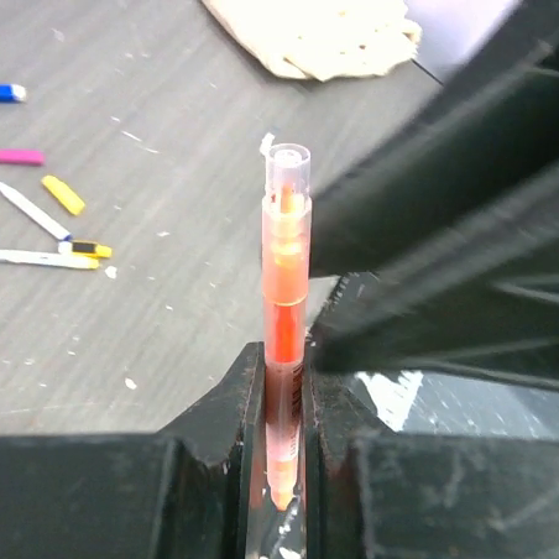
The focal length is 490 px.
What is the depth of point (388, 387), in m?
0.519
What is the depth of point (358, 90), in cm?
64.2
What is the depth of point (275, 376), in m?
0.122
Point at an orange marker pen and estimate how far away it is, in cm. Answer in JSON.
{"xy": [287, 207], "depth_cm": 9.4}
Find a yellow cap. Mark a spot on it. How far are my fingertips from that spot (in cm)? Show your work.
Where the fingertips would meet: pixel (278, 353), depth ~ 14.9 cm
Yellow cap: pixel (64, 194), depth ~ 45.4 cm
Forward = object depth - fingertip depth = 45.4 - 14.9 = 30.5 cm
Right of the fingertips ~ -20.6 cm
Down from the fingertips ~ -11.5 cm
Distance = sqrt(forward**2 + right**2 + down**2) = sqrt(30.5**2 + (-20.6)**2 + (-11.5)**2) = 38.6 cm
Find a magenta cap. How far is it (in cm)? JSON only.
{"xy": [6, 155], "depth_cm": 44.6}
